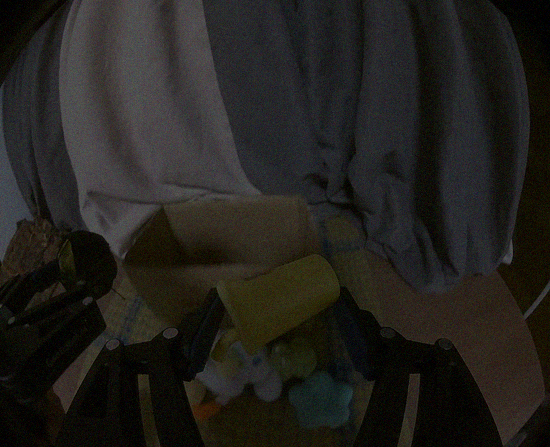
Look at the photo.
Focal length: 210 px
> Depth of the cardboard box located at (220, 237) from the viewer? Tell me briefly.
Depth: 35 cm.
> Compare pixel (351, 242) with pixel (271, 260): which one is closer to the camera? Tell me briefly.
Pixel (271, 260), I think.
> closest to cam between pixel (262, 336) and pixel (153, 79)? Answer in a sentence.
Pixel (262, 336) is closest.
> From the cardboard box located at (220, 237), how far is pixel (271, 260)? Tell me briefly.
Around 10 cm, point to point.
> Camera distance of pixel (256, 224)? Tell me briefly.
34 cm, roughly.
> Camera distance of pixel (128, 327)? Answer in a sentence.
The depth is 29 cm.
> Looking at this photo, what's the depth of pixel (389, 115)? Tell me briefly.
Roughly 27 cm from the viewpoint.
